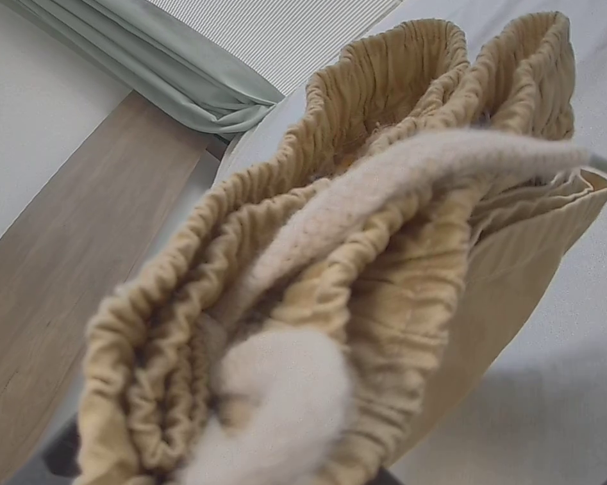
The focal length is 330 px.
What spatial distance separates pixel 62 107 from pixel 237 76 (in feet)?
2.23

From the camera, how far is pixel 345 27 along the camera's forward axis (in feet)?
3.34

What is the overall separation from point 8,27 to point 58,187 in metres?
0.82

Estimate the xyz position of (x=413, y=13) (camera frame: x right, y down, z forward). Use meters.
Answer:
(0.306, -0.535, 0.714)

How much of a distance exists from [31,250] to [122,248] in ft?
0.93

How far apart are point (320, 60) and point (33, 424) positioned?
1458 mm

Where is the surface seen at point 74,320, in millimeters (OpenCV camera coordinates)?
(-609, 241, 771)

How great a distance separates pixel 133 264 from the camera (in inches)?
36.95

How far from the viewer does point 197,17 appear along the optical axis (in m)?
1.01

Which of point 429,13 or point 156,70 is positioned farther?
point 156,70

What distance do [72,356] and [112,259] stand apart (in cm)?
31.1

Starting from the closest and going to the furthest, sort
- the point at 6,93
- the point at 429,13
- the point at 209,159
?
the point at 429,13 → the point at 6,93 → the point at 209,159

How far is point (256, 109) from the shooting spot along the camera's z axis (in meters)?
1.20

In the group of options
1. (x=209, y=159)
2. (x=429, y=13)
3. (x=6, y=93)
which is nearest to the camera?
(x=429, y=13)

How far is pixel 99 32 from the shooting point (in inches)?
35.12

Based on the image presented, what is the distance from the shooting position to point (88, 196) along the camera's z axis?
2.915ft

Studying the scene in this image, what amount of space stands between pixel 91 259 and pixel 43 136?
48.1 centimetres

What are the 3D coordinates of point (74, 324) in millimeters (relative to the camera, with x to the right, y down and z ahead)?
(-607, 253, 766)

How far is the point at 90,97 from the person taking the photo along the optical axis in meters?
1.01

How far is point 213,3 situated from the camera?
0.96m

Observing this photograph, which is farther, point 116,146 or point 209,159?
point 209,159

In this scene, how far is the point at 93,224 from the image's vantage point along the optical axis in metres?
0.88

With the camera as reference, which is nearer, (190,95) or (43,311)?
(43,311)
